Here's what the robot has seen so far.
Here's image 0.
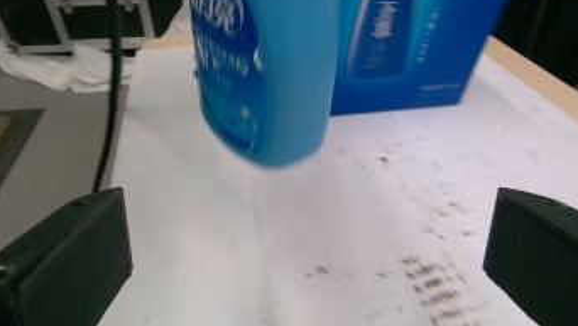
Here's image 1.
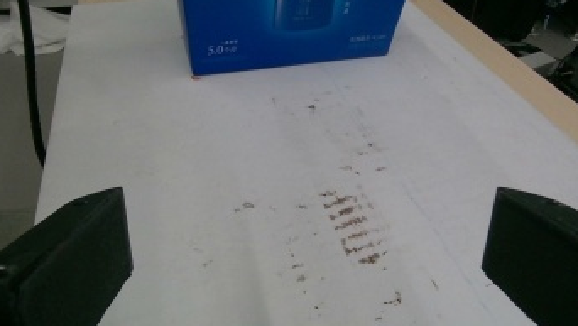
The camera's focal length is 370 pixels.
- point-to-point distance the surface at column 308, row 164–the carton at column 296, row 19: 172 millimetres
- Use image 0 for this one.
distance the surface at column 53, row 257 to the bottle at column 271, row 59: 97 millimetres
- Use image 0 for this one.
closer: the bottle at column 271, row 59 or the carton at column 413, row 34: the bottle
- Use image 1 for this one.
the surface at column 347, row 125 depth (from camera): 376 millimetres
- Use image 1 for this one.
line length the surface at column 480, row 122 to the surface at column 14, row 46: 1902 millimetres
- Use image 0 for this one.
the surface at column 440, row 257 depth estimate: 280 millimetres
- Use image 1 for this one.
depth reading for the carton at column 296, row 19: 404 millimetres
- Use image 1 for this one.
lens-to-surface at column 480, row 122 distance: 397 millimetres
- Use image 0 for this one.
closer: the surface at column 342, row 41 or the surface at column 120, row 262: the surface at column 120, row 262
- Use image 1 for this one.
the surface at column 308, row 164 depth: 335 millimetres
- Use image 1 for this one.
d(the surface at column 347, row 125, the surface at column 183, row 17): 206 millimetres
